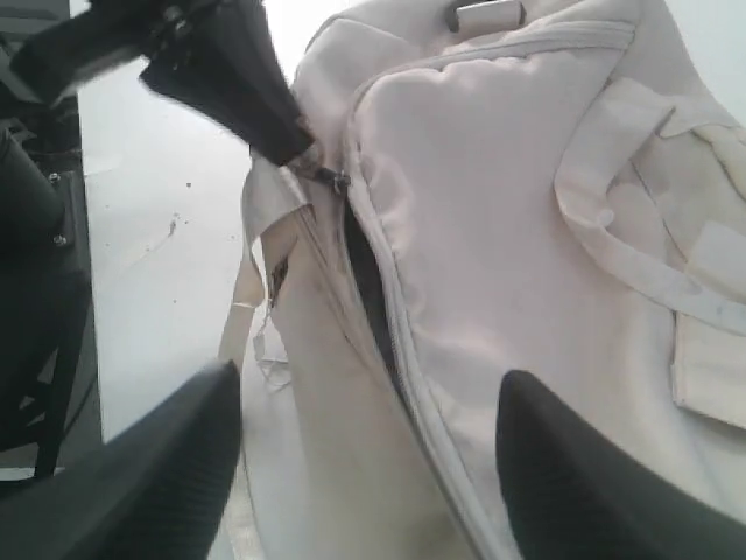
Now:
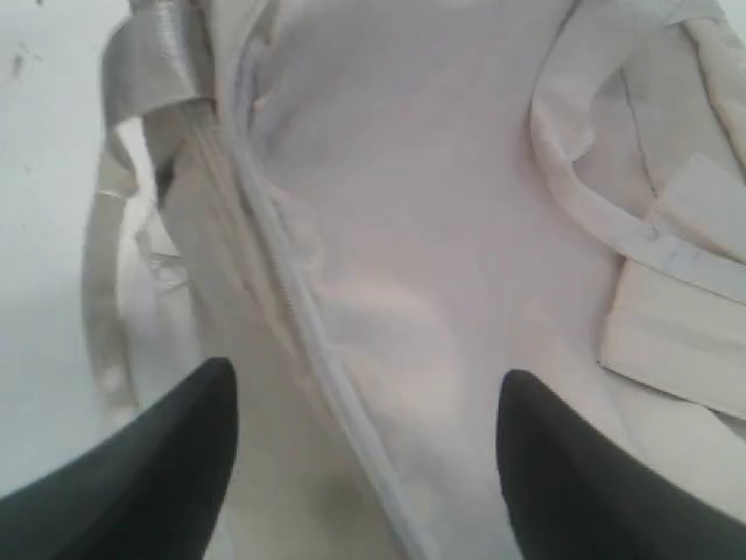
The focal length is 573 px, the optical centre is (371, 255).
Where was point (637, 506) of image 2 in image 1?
on the gripper
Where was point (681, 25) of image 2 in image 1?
[692, 131]
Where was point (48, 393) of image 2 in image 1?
hidden
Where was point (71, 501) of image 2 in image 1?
on the gripper
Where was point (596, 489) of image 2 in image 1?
on the gripper
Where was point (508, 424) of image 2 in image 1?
on the gripper
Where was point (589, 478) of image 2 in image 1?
on the gripper
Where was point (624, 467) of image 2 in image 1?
on the gripper
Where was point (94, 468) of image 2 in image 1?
on the gripper
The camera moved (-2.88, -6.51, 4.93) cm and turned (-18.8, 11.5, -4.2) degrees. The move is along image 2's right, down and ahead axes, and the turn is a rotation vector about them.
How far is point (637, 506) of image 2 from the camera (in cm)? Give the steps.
Match in image 1: it moves with the camera, so can't triangulate
Depth by eye ≈ 7.2 cm
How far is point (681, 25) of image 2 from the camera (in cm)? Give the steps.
Match in image 1: (692, 131)
Lens distortion: small
With the camera's turn undone = (692, 131) rotated by (18.8, -11.5, 4.2) degrees = (598, -44)
Disparity in x = 598 − 681 = -83 px
Pixels from centre = 598 − 371 = 227 px
Depth = (focal length × move right − pixels from centre × move ahead) ÷ disparity = (573 × (-2.88) − 227 × 4.93) ÷ (-83) = (-1650.24 − 1119.11) ÷ (-83) = -2769.35 ÷ (-83) = 33.4 cm
